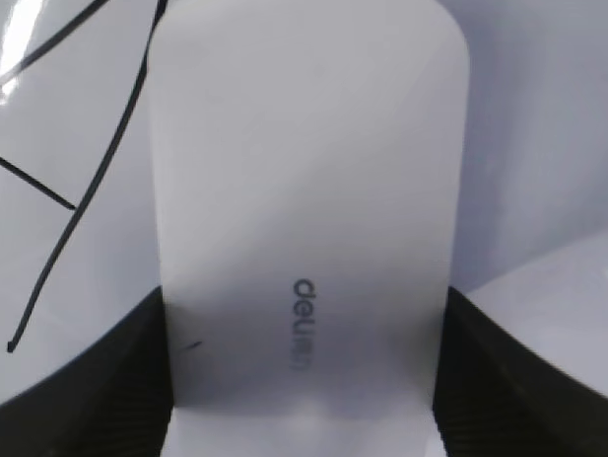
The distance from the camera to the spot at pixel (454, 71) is 8.7 cm.
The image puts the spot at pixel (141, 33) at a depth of 12.5 cm.
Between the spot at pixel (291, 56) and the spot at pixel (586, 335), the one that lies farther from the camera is the spot at pixel (586, 335).
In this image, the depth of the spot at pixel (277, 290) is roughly 10.0 cm.
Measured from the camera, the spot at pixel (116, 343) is 9.0 cm away.
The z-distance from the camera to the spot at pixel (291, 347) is 10.4 cm.
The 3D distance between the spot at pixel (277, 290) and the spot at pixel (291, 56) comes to 4.6 cm.
